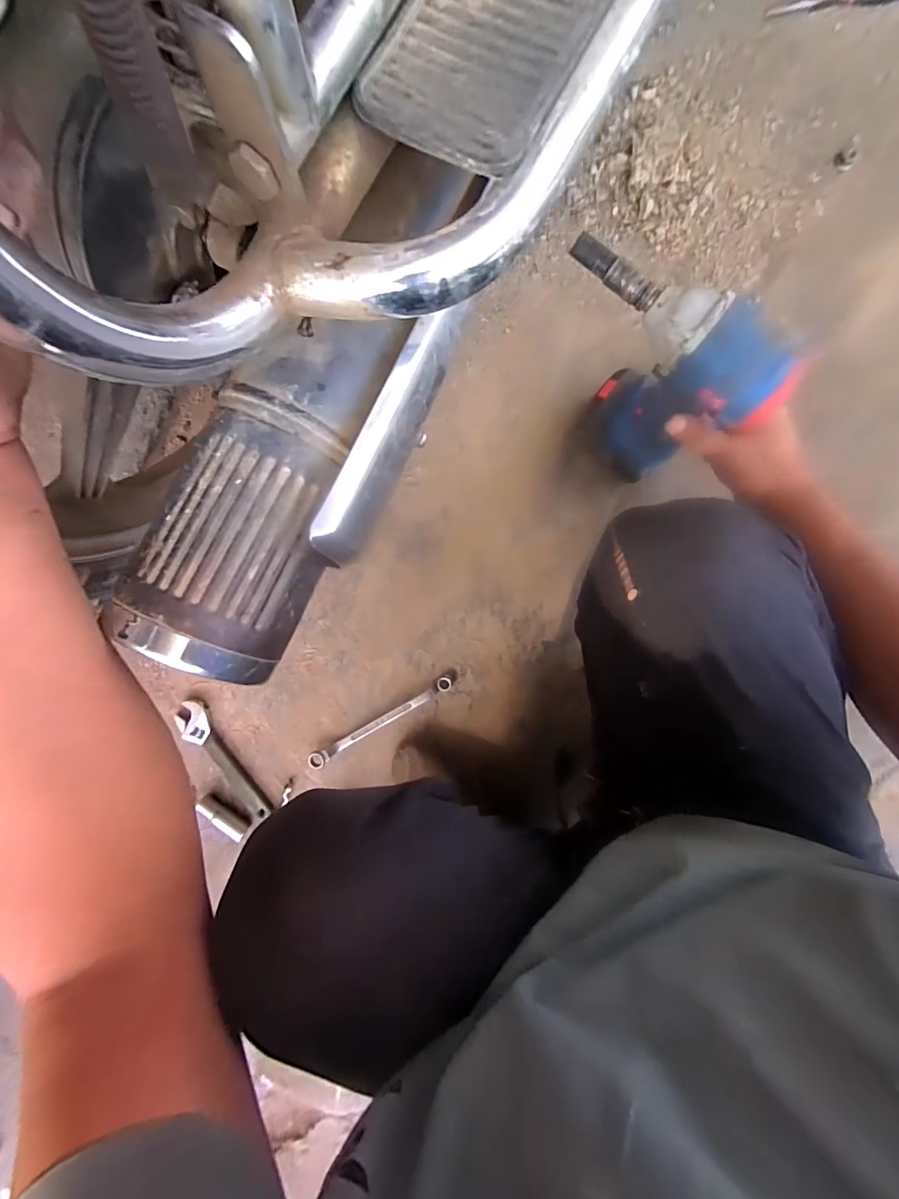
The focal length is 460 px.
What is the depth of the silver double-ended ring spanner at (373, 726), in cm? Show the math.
Opposite edges: (308, 767), (458, 675)
Real span parallel to the image plane ~ 24.0 cm
Span in the image = sqrt((458 - 308)**2 + (767 - 675)**2) = 176 px
Depth = focal length * real span / span in the image = 460 * 24.0 / 176 = 62.7 cm
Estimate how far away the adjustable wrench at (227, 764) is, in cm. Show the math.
Opposite edges: (181, 703), (260, 820)
Real span parallel to the image plane ~ 19.9 cm
Span in the image = sqrt((260 - 181)**2 + (820 - 703)**2) = 141 px
Depth = focal length * real span / span in the image = 460 * 19.9 / 141 = 64.9 cm
